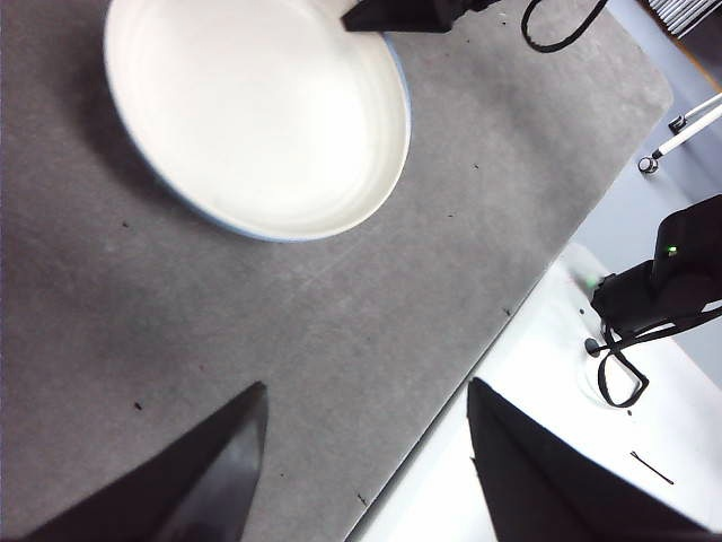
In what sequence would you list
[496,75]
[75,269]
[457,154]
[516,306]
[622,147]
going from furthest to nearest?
[622,147] → [496,75] → [457,154] → [516,306] → [75,269]

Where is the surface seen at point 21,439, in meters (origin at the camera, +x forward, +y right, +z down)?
(0.277, -0.187, 0.091)

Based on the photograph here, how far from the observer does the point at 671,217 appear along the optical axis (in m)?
0.488

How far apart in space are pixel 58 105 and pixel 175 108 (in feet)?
0.267

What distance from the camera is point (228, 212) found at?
1.156 ft

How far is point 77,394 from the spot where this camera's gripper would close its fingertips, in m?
0.246

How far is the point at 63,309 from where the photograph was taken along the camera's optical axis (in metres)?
0.310

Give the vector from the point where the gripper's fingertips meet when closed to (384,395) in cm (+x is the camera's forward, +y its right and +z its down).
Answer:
(26.5, 1.0, 6.4)

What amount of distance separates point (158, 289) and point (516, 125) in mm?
447

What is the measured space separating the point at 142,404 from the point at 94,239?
11.2 centimetres

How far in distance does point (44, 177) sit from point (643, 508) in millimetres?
375

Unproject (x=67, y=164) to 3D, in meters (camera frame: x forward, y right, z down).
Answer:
(0.345, -0.202, -0.072)

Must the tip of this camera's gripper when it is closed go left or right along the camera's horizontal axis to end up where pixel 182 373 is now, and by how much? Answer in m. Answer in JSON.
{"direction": "left", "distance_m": 0.120}

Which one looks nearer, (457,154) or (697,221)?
(697,221)

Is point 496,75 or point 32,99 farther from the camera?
point 496,75

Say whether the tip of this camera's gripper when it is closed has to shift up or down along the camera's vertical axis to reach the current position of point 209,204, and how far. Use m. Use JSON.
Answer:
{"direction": "up", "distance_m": 0.073}

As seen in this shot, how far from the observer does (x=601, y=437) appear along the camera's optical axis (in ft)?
1.533

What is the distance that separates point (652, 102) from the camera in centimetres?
78.7

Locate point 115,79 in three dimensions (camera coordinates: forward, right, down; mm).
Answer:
(321, -158, -120)

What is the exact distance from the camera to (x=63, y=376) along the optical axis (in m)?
0.297

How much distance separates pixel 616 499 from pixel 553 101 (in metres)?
0.670

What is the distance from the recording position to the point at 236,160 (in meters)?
0.370

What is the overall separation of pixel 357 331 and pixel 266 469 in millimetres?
120

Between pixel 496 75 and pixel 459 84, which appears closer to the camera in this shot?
pixel 459 84

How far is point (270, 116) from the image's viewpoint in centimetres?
38.5

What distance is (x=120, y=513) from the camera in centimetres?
7.1

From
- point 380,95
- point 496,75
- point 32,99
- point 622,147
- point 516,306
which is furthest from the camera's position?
point 622,147
